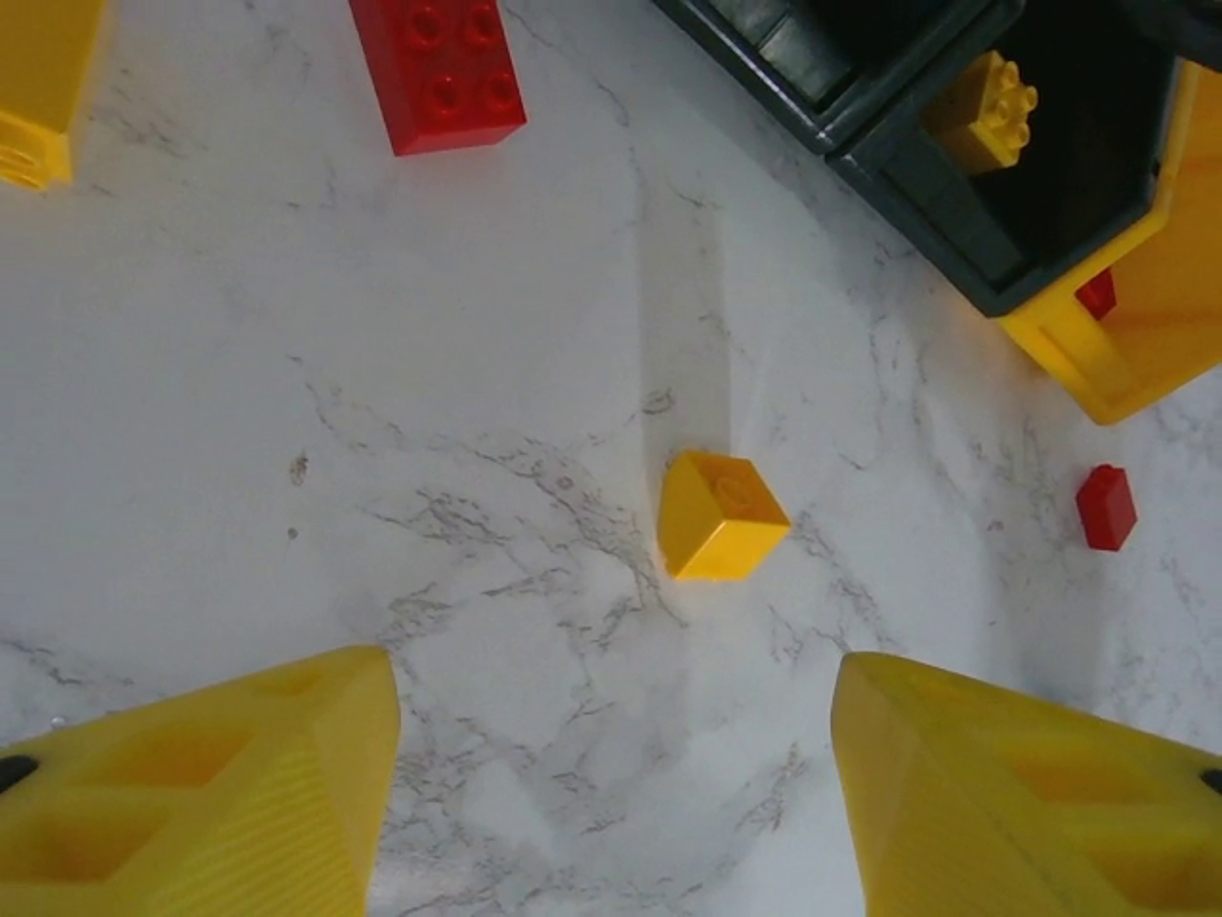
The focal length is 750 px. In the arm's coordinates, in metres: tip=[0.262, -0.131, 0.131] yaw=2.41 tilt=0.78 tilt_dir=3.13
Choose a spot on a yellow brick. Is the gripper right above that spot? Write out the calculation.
Yellow brick: pixel (48, 37)
Where the gripper would land: (337, 555)
Gap right in the picture ≈ -0.059 m
Gap up in the picture ≈ 0.102 m
Picture right, in the arm's axes = (cos(yaw), sin(yaw)) = (cos(2.41), sin(2.41)) = (-0.744, 0.668)
Picture up, in the arm's axes = (-sin(yaw), cos(yaw)) = (-0.668, -0.744)
Move = gap right * picture right + gap up * picture up = -0.059 * (-0.744, 0.668) + 0.102 * (-0.668, -0.744) = (-0.024, -0.115) m
Target = tip + move = (0.262, -0.131) + (-0.024, -0.115) = (0.238, -0.246) m
Length of the move = sqrt((-0.024)^2 + (-0.115)^2) = 0.117 m
Lined up (within 0.02 m)? 0.117 >= 0.02, so no
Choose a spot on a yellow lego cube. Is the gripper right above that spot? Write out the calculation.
Yellow lego cube: pixel (722, 520)
Where the gripper would land: (337, 555)
Gap right in the picture ≈ 0.106 m
Gap up in the picture ≈ 0.006 m
Picture right, in the arm's axes = (cos(yaw), sin(yaw)) = (cos(2.41), sin(2.41)) = (-0.744, 0.668)
Picture up, in the arm's axes = (-sin(yaw), cos(yaw)) = (-0.668, -0.744)
Move = gap right * picture right + gap up * picture up = 0.106 * (-0.744, 0.668) + 0.006 * (-0.668, -0.744) = (-0.083, 0.066) m
Target = tip + move = (0.262, -0.131) + (-0.083, 0.066) = (0.179, -0.065) m
Length of the move = sqrt((-0.083)^2 + 0.066^2) = 0.106 m
Lined up (within 0.02 m)? 0.106 >= 0.02, so no
